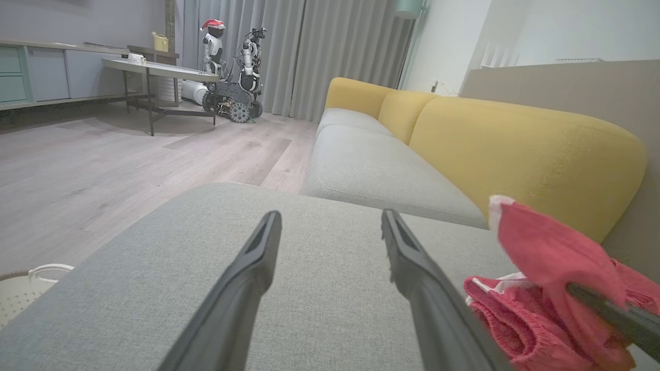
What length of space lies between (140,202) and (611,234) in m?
1.65

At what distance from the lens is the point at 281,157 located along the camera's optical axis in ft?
6.34

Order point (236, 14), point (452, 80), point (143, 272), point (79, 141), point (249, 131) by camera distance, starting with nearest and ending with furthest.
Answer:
point (143, 272), point (79, 141), point (452, 80), point (249, 131), point (236, 14)

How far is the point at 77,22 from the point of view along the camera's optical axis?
1.89 m

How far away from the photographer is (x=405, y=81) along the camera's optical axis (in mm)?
3217

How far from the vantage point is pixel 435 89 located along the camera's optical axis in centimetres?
224.9

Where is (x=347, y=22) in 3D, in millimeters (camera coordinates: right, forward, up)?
(224, 3320, 2097)

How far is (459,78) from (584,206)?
1.47 m

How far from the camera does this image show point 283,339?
0.779ft

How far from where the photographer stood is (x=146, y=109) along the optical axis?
2.22 m

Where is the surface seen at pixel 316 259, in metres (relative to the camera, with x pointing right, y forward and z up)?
(-0.019, 0.344, -0.101)

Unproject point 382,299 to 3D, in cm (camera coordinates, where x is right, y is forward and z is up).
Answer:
(6.3, 30.1, -13.7)

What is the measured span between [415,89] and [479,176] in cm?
215.6

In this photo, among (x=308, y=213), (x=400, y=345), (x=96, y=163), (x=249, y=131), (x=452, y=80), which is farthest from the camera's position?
(x=249, y=131)

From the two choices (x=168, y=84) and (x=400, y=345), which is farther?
(x=168, y=84)

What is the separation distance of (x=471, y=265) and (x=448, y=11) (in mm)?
2677

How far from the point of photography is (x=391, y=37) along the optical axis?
3377 millimetres

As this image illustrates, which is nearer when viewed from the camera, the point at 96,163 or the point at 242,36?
the point at 96,163

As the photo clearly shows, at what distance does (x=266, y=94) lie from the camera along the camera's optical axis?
3.61 meters

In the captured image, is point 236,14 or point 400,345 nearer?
point 400,345

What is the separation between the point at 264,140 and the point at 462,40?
1.75 metres

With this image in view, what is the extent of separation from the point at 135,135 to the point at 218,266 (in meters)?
1.91

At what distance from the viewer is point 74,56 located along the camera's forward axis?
1.61 m
